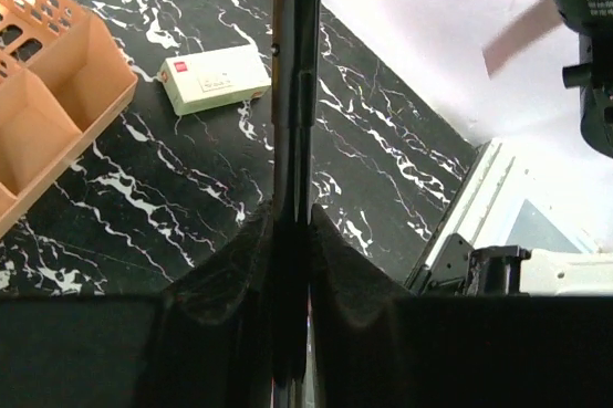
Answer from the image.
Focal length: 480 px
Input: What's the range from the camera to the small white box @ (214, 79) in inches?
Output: 20.9 inches
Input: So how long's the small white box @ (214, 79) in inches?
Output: 4.6 inches
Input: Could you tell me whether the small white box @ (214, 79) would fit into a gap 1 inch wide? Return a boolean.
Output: false
